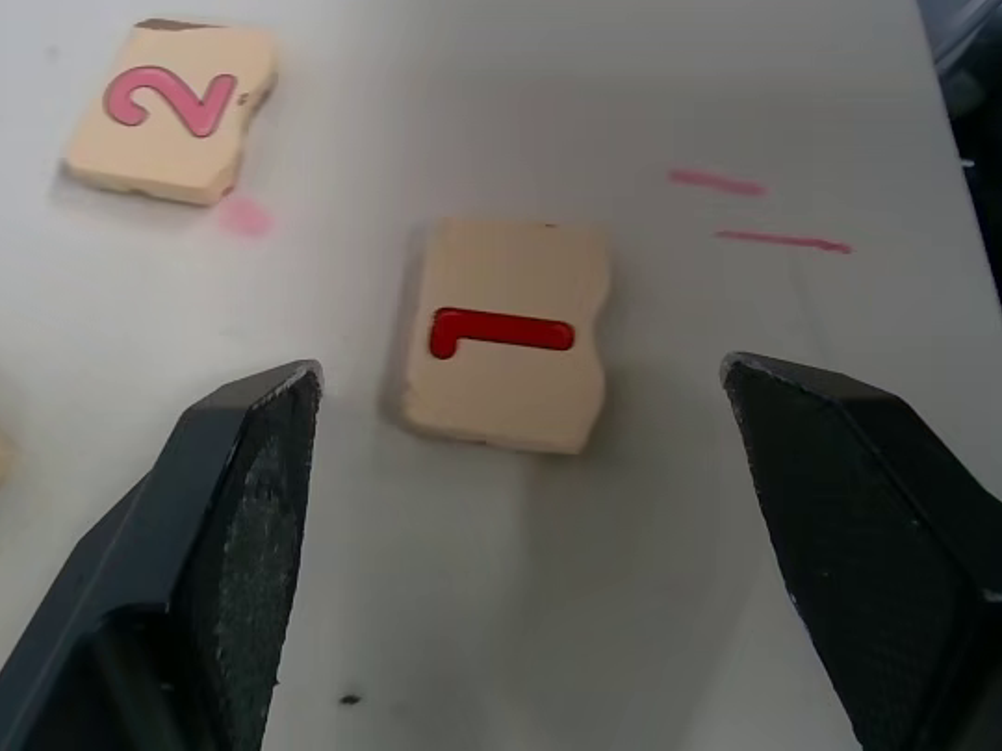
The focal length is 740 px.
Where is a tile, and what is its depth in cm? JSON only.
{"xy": [501, 336], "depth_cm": 10.8}
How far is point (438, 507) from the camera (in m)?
0.100
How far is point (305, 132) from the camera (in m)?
0.128
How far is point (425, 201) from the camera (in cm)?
12.2
